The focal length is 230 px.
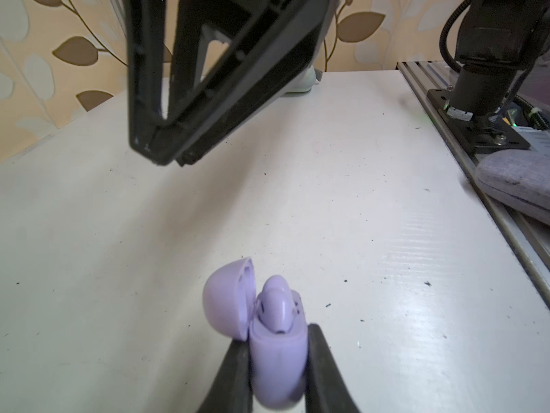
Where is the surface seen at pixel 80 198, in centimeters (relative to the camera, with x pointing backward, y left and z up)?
(-30.8, 25.5, 1.0)

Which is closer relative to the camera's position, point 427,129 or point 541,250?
point 541,250

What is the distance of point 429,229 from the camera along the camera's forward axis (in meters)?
0.220

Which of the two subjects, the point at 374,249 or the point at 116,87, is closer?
the point at 374,249

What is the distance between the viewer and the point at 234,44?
2.81 inches

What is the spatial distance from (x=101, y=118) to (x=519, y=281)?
2.257 feet

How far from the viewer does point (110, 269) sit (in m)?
0.224

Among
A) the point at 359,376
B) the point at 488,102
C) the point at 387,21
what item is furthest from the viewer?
the point at 387,21

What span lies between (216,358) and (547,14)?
42.4 centimetres

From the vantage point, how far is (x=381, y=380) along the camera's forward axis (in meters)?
0.145

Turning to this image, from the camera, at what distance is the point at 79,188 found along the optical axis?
0.325 meters

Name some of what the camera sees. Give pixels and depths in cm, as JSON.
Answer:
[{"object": "lavender case", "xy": [278, 360], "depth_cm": 7.1}]

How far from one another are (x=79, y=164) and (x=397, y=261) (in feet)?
1.523

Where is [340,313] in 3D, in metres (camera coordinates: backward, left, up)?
(-0.175, -0.050, -0.076)

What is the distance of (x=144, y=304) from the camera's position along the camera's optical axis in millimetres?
196

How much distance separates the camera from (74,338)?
0.182m

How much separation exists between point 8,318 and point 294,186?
0.941 ft

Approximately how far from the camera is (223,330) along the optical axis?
0.082 metres
